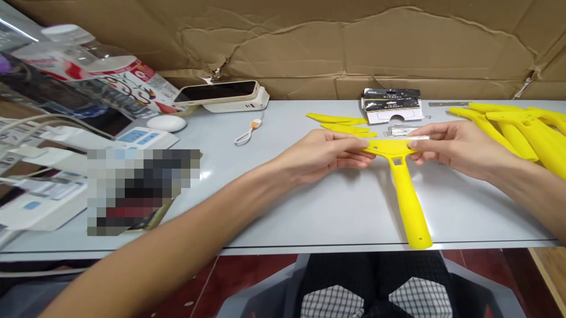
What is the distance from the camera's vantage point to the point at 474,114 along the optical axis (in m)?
0.247

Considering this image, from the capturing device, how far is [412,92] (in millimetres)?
320

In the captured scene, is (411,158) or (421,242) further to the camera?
(411,158)

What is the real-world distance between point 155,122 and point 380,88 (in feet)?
1.449

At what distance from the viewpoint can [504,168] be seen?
0.405 feet

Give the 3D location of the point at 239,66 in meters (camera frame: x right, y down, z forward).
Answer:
(-0.075, -0.245, 0.457)

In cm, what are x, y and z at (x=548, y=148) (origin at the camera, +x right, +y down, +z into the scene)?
(39.0, -2.4, 15.1)

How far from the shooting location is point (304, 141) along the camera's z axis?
0.817ft

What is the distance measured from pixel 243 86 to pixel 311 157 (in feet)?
1.198

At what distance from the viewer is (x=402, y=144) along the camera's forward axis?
216mm

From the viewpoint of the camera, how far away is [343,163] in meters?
0.262

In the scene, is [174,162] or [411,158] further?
[174,162]

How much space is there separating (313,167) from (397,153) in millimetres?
111

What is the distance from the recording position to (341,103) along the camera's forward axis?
402 mm

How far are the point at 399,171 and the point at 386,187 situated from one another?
53 millimetres

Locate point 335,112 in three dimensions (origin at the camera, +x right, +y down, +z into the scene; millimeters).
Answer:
(101, -128, 387)

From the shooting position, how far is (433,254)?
1.142ft

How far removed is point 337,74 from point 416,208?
1.225 ft

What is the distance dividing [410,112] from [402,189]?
0.223 metres

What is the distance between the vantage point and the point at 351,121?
1.177 feet
